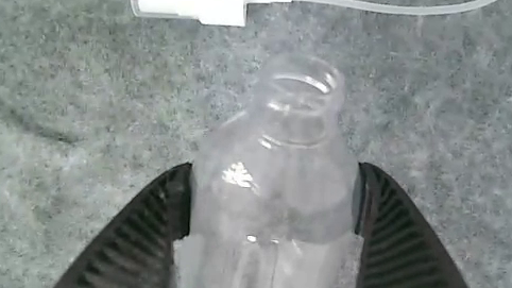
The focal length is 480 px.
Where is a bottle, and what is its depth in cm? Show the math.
Pixel: (261, 252)
Endpoints: (193, 203), (352, 215)
Size in the image = sqrt((352 - 193)^2 + (215 - 203)^2) = 159 px
True size ≈ 4.5 cm
Distance from the camera = focal length * true size / size in the image = 480 * 4.5 / 159 = 13.6 cm
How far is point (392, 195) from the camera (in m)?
0.12
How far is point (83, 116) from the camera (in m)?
0.20
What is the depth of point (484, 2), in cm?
20.6
